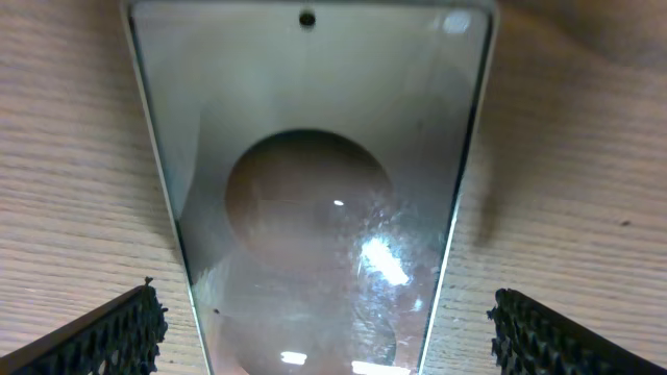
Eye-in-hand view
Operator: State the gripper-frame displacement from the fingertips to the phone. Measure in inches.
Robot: left: 0.2, up: 2.2, forward: 0.3
